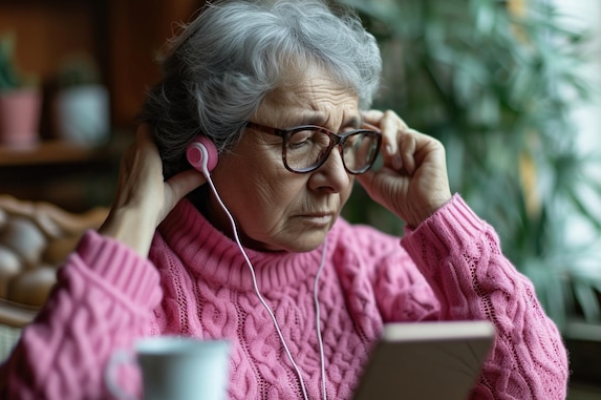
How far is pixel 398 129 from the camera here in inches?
136

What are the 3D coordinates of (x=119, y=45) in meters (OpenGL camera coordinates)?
(-0.64, 0.55, -6.60)

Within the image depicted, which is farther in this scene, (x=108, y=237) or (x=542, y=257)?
(x=542, y=257)

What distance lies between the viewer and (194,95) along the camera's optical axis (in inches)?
118

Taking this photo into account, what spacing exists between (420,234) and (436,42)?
2.10 m

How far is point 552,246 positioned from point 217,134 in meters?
2.16

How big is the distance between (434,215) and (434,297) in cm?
33

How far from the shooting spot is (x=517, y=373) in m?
3.04

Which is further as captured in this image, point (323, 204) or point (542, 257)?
point (542, 257)

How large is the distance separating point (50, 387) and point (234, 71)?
0.94m

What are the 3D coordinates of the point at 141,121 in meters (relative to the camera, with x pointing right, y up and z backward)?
(-0.27, 0.14, -3.21)

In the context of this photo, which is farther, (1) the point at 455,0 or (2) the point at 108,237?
(1) the point at 455,0

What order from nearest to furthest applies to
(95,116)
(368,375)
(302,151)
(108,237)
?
(368,375)
(108,237)
(302,151)
(95,116)

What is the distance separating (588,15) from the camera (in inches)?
218

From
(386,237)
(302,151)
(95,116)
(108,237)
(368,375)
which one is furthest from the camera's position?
(95,116)

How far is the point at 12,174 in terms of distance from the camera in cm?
667

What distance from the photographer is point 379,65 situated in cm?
326

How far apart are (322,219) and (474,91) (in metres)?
2.14

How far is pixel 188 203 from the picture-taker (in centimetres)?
313

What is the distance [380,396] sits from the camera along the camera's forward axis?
2134 mm

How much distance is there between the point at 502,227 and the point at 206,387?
3.32 m

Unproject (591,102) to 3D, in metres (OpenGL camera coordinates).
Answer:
(0.78, 0.26, -4.99)

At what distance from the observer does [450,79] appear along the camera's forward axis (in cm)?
520
